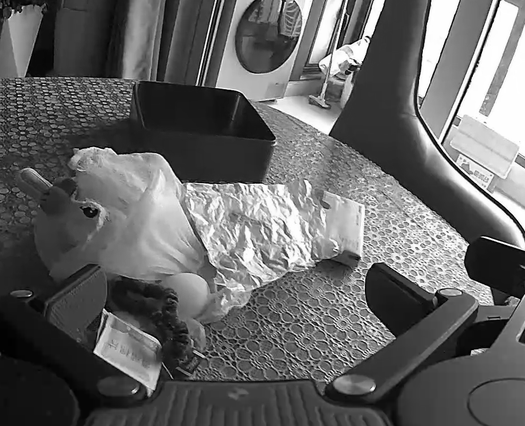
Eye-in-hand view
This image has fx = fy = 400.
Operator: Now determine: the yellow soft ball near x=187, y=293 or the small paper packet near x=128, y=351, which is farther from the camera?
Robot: The yellow soft ball.
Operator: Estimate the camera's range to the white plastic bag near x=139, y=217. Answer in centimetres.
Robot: About 28.4 cm.
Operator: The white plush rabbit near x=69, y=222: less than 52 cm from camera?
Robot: Yes.
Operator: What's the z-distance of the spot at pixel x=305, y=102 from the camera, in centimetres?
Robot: About 256.3 cm.
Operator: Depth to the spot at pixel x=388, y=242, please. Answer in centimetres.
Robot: About 52.3 cm.
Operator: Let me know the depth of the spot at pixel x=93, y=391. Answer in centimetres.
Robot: About 6.0 cm.
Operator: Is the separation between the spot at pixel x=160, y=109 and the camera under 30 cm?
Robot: No.
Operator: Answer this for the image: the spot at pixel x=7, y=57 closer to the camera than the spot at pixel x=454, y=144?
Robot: Yes.
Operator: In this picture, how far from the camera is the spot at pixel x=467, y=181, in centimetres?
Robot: About 88.4 cm.
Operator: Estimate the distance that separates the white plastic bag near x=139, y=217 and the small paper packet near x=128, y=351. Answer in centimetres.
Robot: About 9.7 cm.
